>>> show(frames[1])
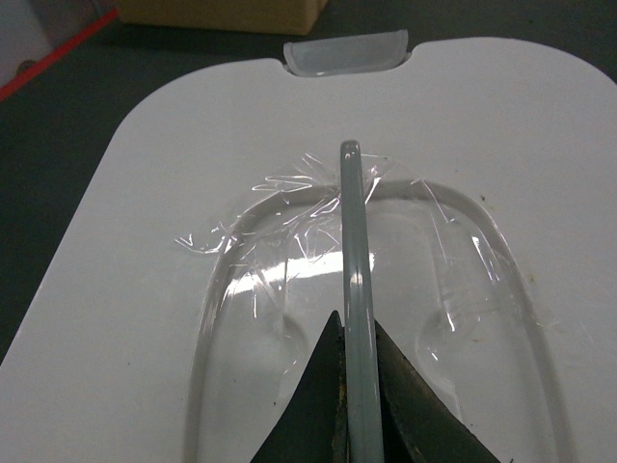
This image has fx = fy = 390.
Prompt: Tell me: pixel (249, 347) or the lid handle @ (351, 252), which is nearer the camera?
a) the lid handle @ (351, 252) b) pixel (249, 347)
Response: a) the lid handle @ (351, 252)

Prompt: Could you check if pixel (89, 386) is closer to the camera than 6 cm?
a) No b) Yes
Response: a) No

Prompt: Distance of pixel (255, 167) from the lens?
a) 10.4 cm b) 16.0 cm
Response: b) 16.0 cm

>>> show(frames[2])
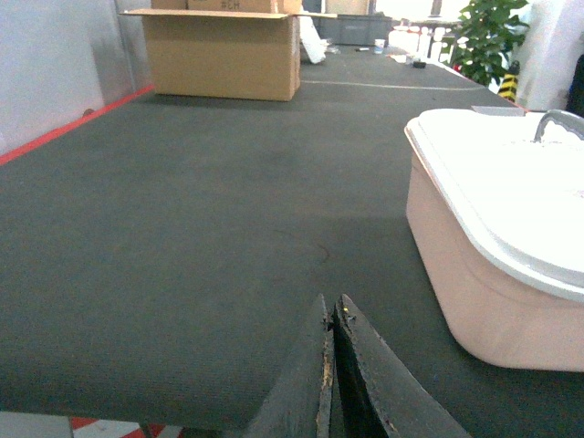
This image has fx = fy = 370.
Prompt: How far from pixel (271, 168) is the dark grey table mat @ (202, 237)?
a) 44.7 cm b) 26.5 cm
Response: b) 26.5 cm

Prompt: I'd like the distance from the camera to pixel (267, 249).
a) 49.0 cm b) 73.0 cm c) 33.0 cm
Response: a) 49.0 cm

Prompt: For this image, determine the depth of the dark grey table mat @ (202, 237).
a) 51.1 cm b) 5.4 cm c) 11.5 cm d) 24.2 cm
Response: a) 51.1 cm

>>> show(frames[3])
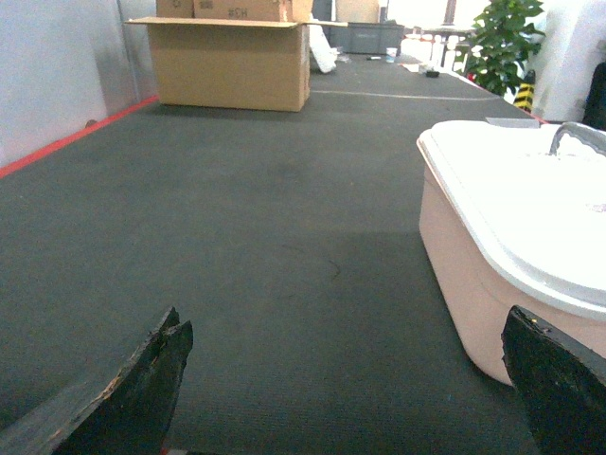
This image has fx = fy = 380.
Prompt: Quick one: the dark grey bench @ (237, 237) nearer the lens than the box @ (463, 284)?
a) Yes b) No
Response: b) No

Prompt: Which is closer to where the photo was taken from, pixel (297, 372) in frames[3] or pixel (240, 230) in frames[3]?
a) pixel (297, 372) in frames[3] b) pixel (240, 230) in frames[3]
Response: a) pixel (297, 372) in frames[3]

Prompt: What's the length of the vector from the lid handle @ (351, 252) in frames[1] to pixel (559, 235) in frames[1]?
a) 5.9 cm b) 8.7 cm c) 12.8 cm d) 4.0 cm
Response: b) 8.7 cm

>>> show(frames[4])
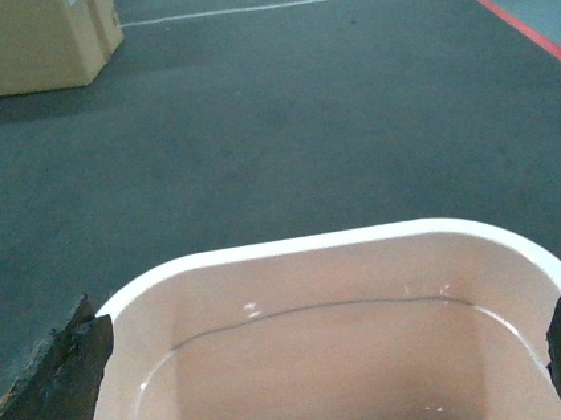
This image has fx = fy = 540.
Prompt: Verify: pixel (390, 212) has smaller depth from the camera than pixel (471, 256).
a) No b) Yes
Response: a) No

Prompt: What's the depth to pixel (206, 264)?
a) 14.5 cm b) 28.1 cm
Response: b) 28.1 cm

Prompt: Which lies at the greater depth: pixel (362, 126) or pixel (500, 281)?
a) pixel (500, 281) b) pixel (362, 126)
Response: b) pixel (362, 126)

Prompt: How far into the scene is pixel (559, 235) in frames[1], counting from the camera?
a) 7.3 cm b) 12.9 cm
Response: b) 12.9 cm

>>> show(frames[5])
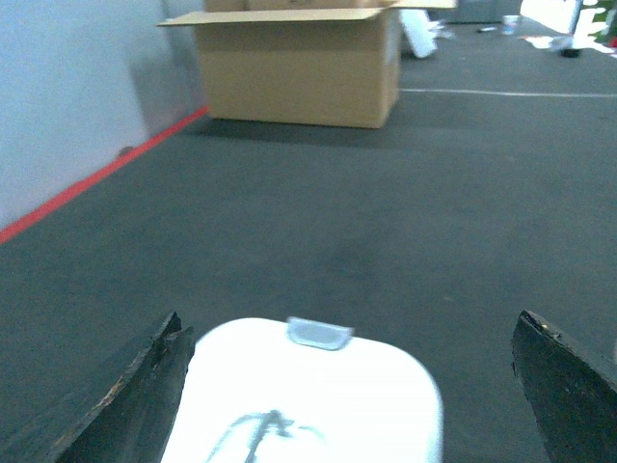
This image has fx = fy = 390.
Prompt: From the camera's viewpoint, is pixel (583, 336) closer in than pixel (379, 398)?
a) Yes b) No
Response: b) No

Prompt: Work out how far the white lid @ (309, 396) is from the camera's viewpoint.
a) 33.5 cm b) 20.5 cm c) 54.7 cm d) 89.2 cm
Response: a) 33.5 cm

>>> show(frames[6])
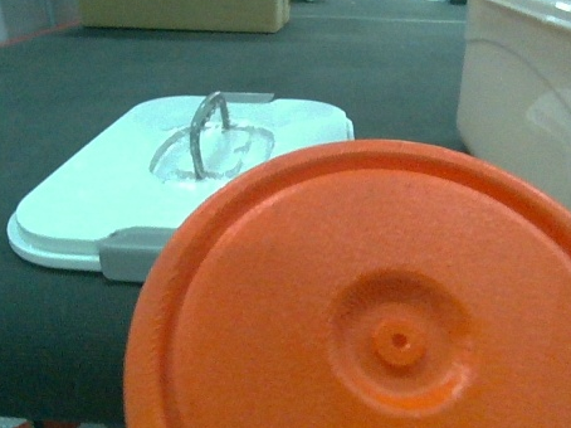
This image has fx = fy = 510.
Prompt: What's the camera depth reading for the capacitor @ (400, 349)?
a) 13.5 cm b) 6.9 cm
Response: b) 6.9 cm

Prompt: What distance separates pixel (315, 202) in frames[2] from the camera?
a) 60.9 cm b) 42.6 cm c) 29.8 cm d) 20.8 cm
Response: a) 60.9 cm

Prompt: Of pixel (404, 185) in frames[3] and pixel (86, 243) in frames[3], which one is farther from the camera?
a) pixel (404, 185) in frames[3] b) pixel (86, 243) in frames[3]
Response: a) pixel (404, 185) in frames[3]

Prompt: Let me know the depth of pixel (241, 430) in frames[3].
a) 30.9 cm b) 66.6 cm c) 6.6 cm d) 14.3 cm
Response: a) 30.9 cm

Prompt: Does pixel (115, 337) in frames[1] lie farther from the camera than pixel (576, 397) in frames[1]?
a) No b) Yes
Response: b) Yes

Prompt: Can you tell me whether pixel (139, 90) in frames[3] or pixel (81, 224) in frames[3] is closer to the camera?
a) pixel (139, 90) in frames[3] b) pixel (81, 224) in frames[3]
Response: b) pixel (81, 224) in frames[3]

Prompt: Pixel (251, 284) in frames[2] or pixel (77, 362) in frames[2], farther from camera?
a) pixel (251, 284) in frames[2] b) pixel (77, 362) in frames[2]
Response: a) pixel (251, 284) in frames[2]

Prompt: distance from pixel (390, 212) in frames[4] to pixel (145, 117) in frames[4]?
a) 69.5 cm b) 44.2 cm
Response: b) 44.2 cm

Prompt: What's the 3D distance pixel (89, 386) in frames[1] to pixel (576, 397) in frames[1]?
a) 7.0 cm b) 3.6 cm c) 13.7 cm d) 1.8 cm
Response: c) 13.7 cm

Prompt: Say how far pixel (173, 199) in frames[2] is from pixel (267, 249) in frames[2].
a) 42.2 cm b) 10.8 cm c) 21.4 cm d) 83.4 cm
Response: c) 21.4 cm

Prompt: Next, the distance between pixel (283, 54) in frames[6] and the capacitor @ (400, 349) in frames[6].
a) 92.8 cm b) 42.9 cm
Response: a) 92.8 cm

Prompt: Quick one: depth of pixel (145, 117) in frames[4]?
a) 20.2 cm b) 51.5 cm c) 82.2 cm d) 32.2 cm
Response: c) 82.2 cm

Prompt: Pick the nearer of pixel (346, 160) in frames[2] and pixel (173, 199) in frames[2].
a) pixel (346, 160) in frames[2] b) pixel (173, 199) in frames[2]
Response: b) pixel (173, 199) in frames[2]

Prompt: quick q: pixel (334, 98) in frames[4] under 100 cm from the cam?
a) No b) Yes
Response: b) Yes

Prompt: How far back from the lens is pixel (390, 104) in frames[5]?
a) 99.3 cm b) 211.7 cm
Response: a) 99.3 cm

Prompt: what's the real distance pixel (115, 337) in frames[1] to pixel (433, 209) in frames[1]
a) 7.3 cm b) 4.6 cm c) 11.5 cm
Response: c) 11.5 cm

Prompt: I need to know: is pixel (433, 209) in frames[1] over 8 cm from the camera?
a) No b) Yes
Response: b) Yes

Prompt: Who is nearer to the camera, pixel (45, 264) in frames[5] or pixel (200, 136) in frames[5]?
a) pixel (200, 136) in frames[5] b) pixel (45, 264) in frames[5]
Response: b) pixel (45, 264) in frames[5]

